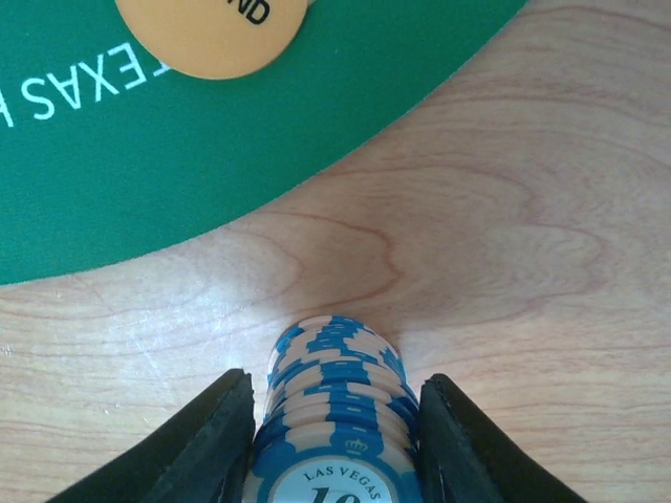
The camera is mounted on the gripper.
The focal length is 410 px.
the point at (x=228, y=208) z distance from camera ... 11.6cm
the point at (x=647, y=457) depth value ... 13.9cm
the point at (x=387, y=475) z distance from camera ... 7.7cm
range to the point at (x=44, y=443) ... 14.2cm
